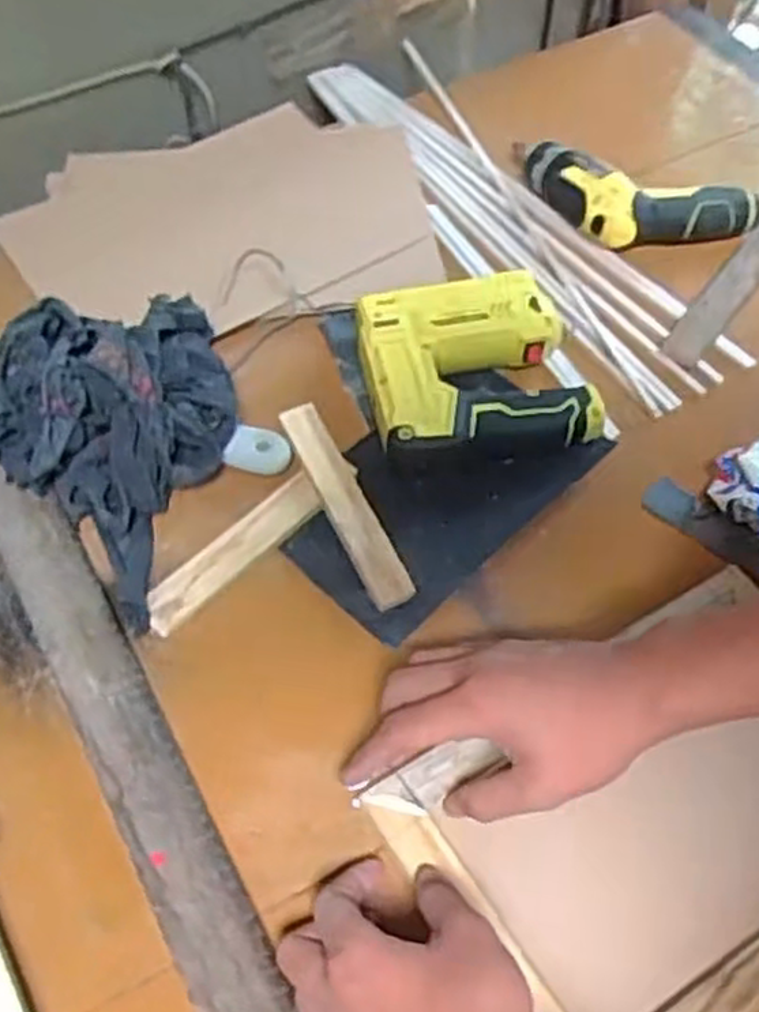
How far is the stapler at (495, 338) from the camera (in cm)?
68.4
